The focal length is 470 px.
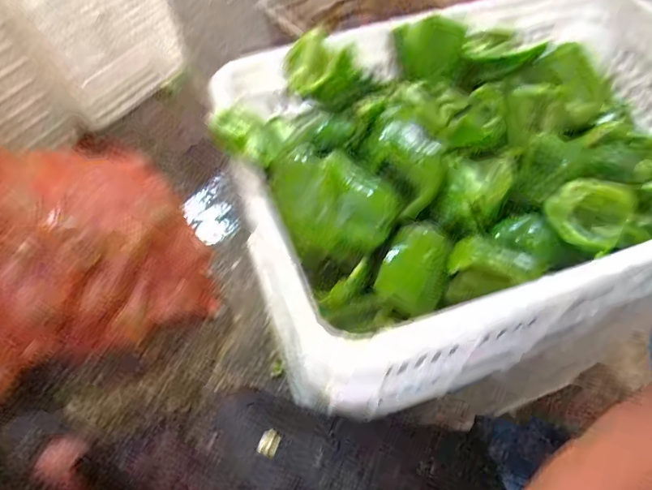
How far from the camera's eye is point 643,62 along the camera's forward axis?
0.58 m

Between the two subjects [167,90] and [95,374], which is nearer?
[95,374]

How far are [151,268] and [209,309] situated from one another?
5.21 inches

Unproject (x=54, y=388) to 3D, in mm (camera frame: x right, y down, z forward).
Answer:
(-467, 248, 814)

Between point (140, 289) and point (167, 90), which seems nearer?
point (140, 289)

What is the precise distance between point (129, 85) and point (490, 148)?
1102mm

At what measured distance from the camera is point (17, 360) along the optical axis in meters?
0.78

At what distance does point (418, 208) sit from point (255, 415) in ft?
2.11

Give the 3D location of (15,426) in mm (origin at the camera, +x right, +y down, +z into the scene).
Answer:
(-514, 300, 781)

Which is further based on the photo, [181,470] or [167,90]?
[167,90]

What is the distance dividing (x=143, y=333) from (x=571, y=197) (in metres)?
0.74

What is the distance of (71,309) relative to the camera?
81.2 centimetres

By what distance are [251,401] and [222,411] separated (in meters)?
0.06

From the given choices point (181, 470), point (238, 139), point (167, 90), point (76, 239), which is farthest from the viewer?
point (167, 90)

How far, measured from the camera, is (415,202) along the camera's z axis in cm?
39.6

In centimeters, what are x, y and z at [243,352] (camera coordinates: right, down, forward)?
(-15.9, 20.8, 91.4)

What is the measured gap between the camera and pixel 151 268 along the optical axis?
0.86 meters

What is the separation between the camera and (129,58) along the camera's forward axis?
123.8cm

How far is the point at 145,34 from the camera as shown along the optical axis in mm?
1231

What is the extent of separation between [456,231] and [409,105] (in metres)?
0.15

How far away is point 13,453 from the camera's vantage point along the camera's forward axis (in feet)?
2.54

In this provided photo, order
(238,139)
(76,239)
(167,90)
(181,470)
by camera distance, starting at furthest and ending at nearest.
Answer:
(167,90) > (181,470) > (76,239) > (238,139)

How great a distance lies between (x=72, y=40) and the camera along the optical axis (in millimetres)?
1147
